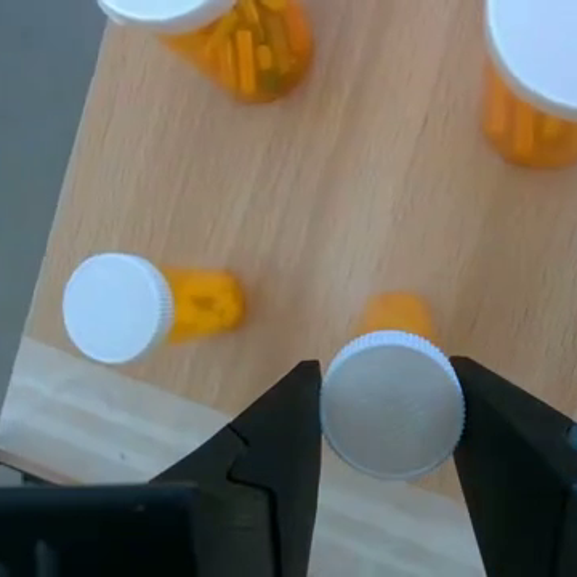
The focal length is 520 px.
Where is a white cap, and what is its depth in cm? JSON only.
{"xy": [390, 385], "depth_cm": 8.9}
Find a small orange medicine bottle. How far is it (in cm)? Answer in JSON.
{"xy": [244, 40], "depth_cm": 14.2}
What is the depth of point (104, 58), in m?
0.189
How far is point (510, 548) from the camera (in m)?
0.073
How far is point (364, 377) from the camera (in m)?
0.090
